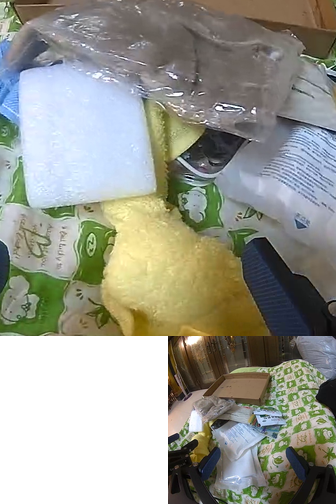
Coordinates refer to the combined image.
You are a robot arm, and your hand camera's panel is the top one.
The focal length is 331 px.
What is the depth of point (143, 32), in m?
0.17
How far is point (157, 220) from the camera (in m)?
0.17
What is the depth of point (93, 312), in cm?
15.3
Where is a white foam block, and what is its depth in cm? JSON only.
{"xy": [85, 141], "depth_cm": 17.2}
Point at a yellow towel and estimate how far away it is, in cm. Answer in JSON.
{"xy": [183, 298], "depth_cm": 13.7}
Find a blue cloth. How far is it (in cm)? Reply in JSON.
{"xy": [5, 80], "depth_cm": 20.2}
